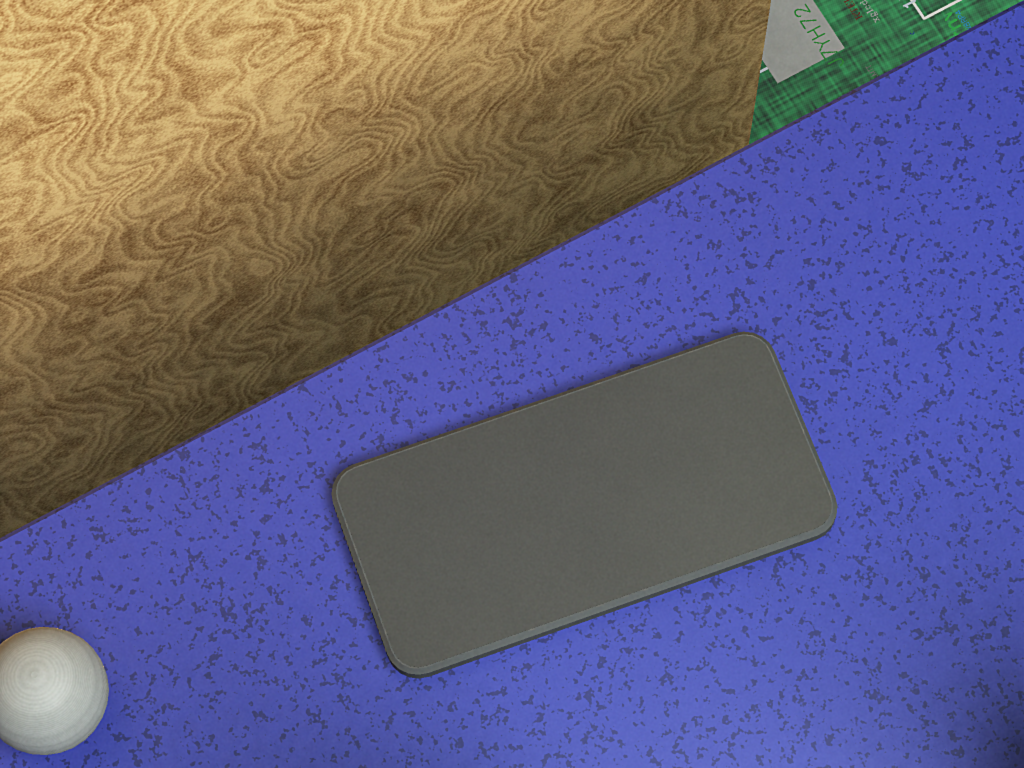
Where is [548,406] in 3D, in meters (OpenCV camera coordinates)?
(0.012, 0.007, 1.005)

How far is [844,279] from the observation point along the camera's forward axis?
1.028 meters

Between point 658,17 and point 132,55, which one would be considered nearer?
point 132,55

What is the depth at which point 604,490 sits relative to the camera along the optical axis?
995 mm

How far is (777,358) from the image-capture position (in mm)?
1011

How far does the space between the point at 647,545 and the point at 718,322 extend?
8.4 cm

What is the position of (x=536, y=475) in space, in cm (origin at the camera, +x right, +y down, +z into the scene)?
(0.8, 3.0, 99.7)

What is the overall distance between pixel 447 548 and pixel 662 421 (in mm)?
82

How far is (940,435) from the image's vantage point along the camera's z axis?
3.310 ft

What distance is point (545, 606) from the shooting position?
982 mm

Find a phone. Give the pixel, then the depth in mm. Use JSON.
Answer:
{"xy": [582, 504], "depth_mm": 993}

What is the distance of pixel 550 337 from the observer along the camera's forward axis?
1.022 meters

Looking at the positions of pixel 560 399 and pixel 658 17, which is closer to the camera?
pixel 560 399

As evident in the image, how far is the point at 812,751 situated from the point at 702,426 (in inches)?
4.37

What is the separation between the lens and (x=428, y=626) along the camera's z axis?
38.58 inches

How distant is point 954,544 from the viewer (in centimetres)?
99.6

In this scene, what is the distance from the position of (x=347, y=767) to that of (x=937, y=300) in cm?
24.9
